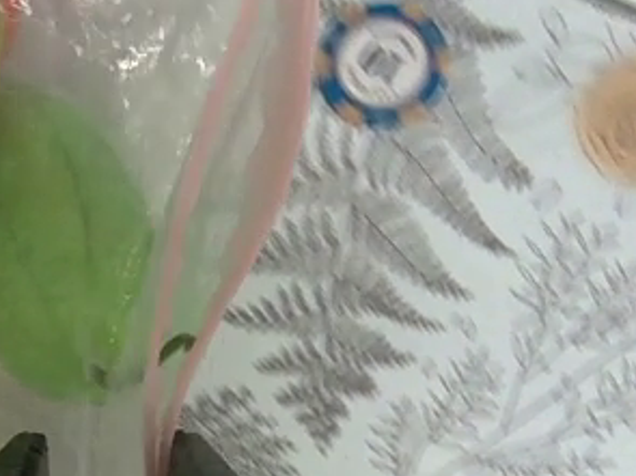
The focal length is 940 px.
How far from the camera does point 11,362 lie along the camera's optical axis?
0.162m

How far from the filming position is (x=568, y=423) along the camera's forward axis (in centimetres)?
29.5

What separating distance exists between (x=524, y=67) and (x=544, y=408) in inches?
4.11

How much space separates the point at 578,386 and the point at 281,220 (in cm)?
10.2

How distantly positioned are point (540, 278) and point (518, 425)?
45mm

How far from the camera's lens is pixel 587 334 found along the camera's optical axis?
29.9 centimetres

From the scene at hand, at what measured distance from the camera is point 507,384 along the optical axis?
0.296m

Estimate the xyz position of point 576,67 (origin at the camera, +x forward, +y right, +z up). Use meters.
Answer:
(0.313, 0.075, 0.050)

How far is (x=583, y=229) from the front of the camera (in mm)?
305

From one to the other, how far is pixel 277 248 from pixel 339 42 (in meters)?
0.069

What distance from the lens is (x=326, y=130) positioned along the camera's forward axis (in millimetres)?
308

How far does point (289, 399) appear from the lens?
293mm

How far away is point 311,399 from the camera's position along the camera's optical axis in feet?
0.962

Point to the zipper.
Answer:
(285,100)

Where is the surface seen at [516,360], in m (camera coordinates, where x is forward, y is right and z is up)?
(0.297, 0.058, -0.038)
